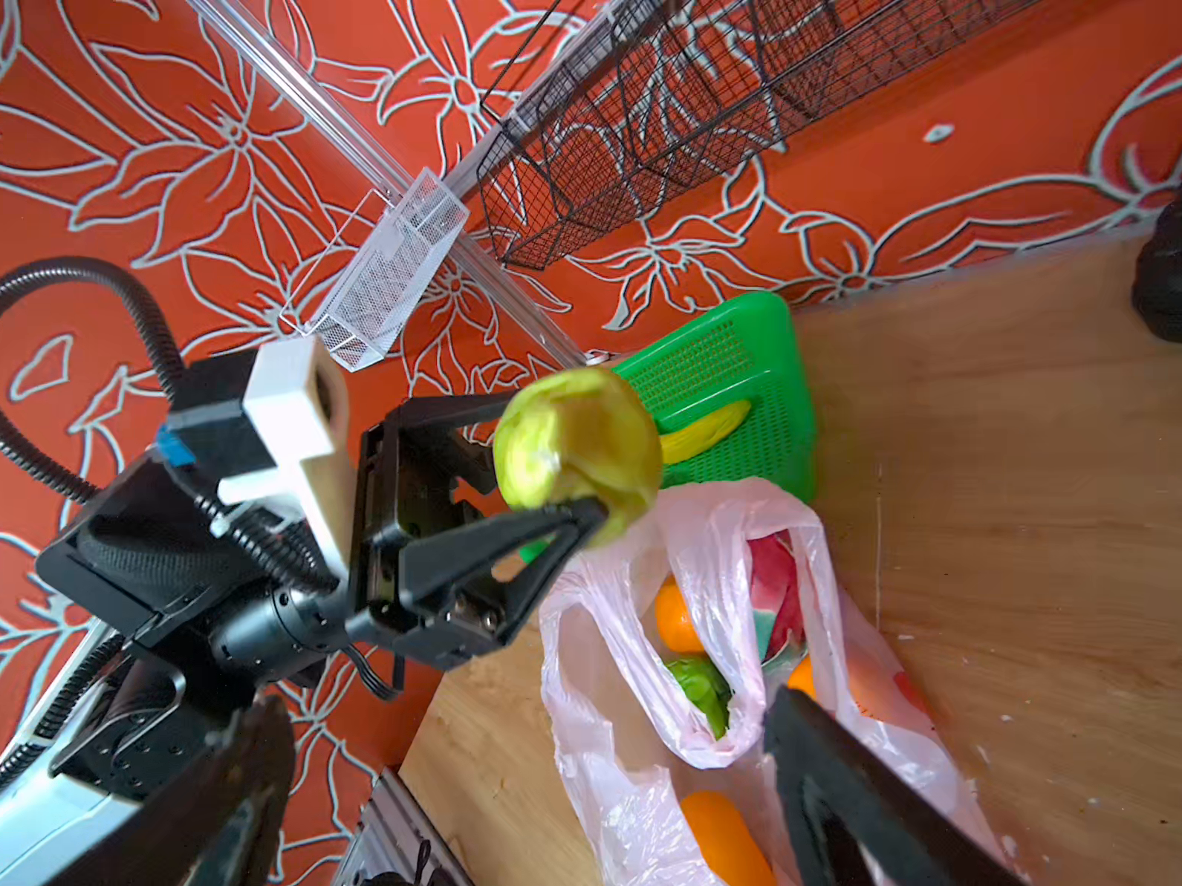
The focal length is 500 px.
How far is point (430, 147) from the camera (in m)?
0.723
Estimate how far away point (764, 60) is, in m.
0.460
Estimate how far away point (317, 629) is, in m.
0.228
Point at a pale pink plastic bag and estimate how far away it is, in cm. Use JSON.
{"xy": [691, 527], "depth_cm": 28.8}
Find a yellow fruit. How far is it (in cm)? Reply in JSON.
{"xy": [691, 440], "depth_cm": 62.3}
